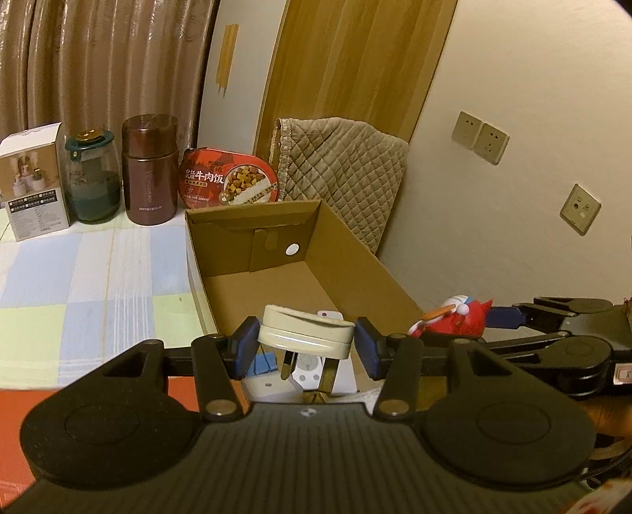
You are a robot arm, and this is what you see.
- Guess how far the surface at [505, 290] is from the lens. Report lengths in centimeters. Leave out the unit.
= 65.6
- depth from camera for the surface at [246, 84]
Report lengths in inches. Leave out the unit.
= 26.3
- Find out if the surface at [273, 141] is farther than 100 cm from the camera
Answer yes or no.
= no
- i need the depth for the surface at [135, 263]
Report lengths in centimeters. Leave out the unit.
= 42.8
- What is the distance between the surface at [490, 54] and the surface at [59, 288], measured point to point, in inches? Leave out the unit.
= 42.6
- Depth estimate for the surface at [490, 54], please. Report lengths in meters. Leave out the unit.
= 0.545
